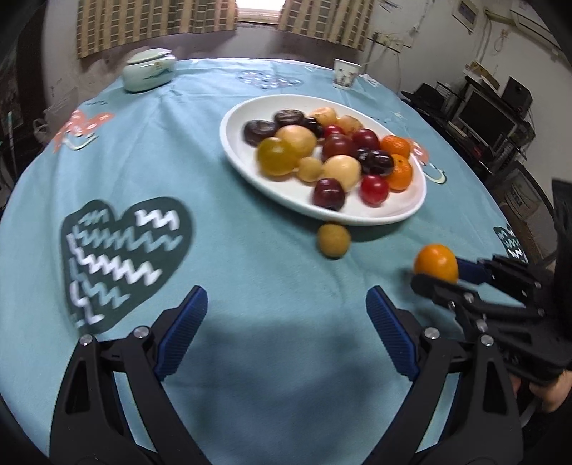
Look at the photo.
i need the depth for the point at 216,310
The point at 216,310 sits about 0.136 meters away.
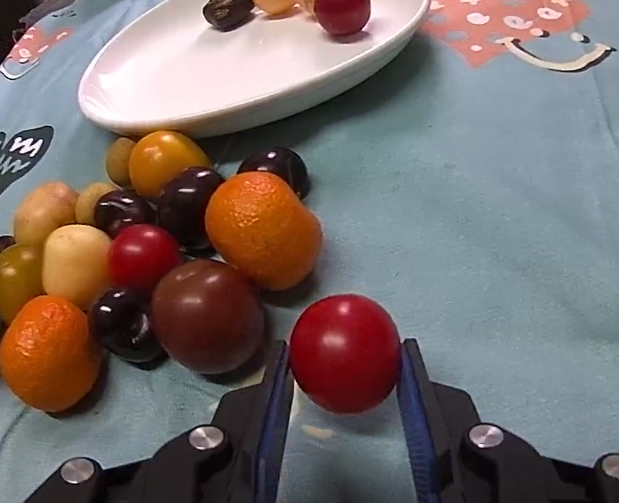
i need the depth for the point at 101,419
The point at 101,419 sits about 0.151 meters away.
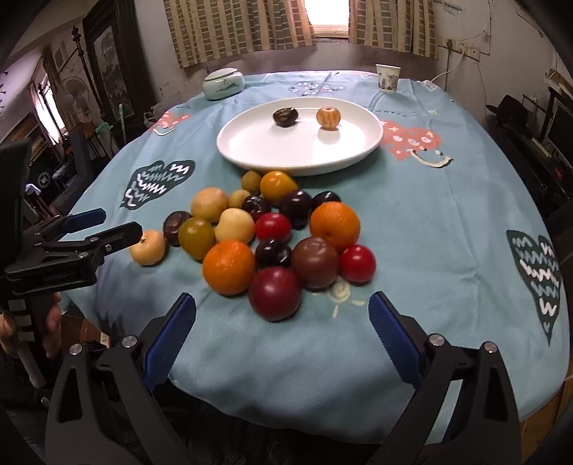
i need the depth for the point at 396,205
The point at 396,205 sits about 0.221 meters away.
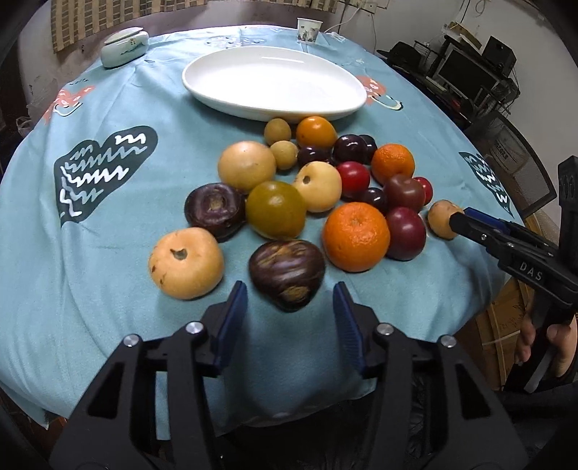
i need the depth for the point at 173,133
The point at 173,133 sits about 0.194 meters away.
